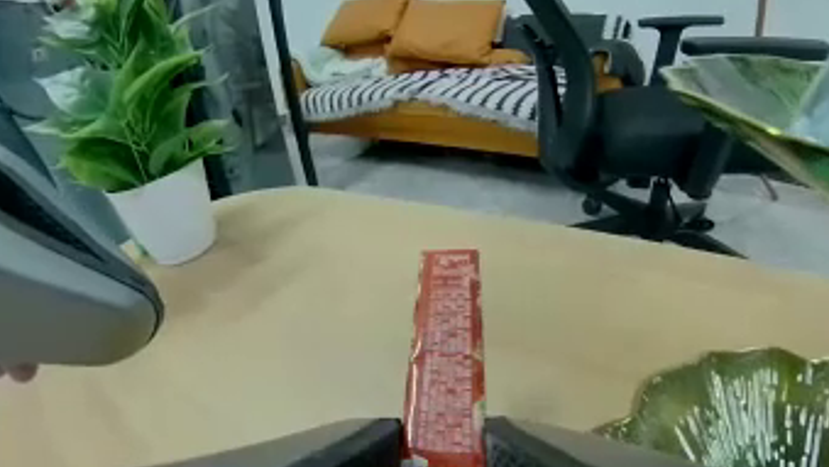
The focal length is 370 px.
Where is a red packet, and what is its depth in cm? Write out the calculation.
Position in the image: (443, 389)
Edge pixels: (404, 404), (482, 404)
Apparent size = 482 − 404 = 78 px
Actual size ≈ 2.6 cm
Depth = focal length × actual size / apparent size = 370 × 2.6 / 78 = 12.3 cm
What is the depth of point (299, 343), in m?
0.252
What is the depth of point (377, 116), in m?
1.607
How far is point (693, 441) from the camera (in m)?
0.143
